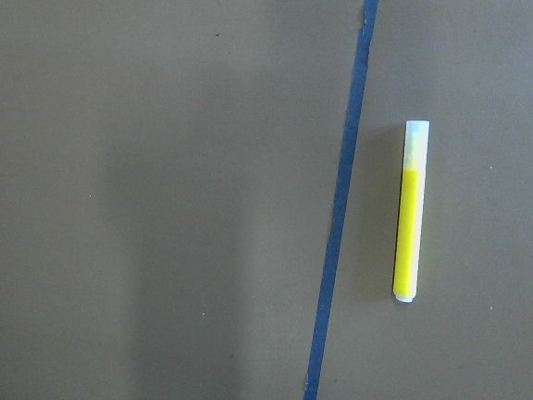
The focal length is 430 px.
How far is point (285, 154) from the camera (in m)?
0.327
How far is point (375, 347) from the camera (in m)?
0.330
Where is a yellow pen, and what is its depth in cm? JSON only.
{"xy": [416, 129], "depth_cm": 30.6}
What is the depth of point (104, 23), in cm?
33.5
